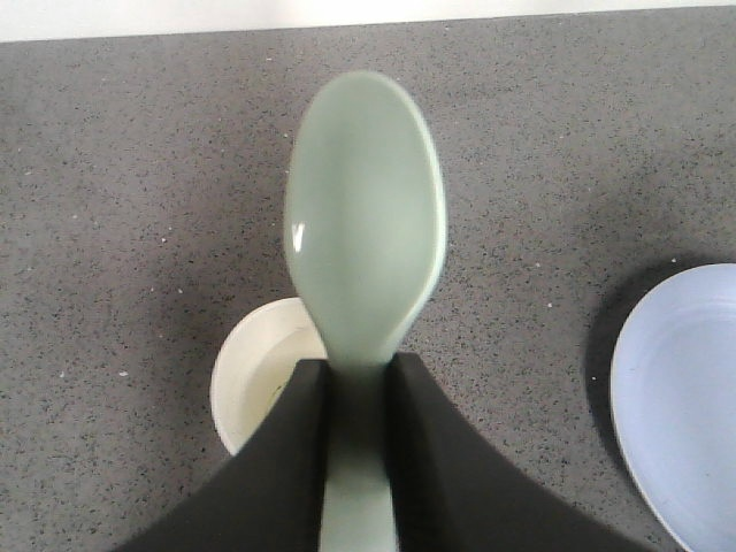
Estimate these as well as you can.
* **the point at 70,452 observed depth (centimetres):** 36.9
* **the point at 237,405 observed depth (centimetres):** 28.2
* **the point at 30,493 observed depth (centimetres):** 35.7
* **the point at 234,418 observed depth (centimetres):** 27.3
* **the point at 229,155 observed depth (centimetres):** 46.5
